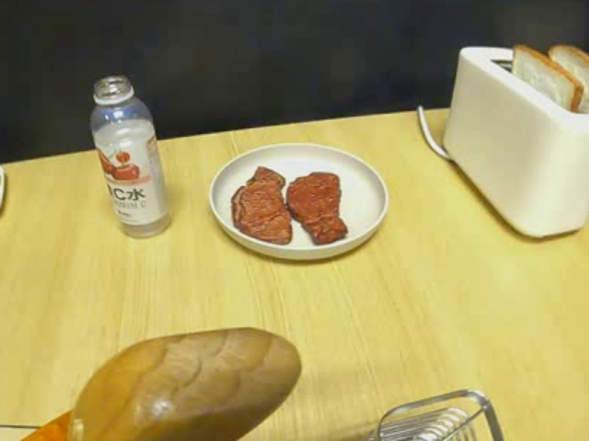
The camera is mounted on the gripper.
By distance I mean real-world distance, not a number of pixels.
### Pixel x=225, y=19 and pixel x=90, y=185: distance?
338 mm.

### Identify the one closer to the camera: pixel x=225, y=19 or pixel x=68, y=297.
Pixel x=68, y=297.

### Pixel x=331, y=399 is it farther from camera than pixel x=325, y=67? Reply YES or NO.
NO.

